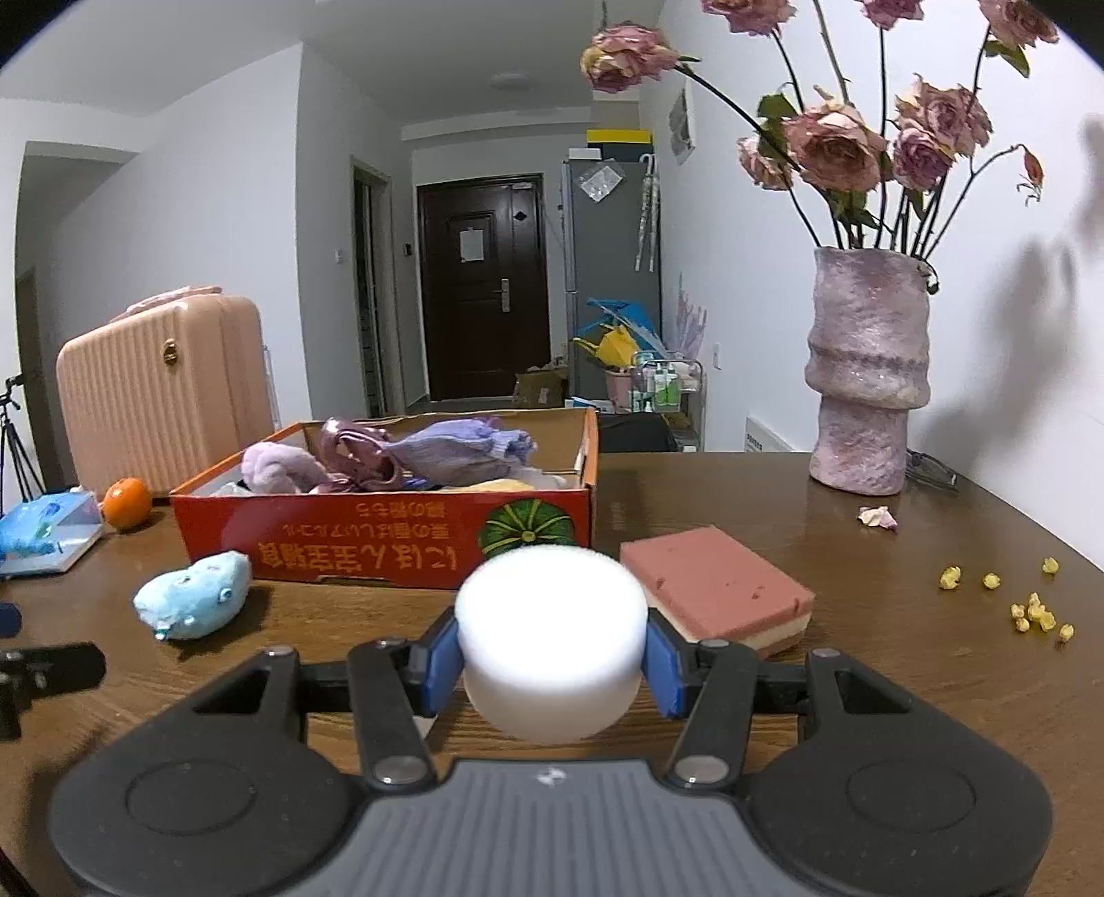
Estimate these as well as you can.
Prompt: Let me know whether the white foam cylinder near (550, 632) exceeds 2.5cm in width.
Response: Yes

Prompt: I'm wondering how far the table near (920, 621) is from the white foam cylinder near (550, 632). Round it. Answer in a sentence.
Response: The segment joining the white foam cylinder near (550, 632) and the table near (920, 621) has a length of 27cm.

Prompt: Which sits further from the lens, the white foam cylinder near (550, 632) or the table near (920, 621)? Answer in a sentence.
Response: Depth comparison of the table near (920, 621) and the white foam cylinder near (550, 632): the farther is the table.

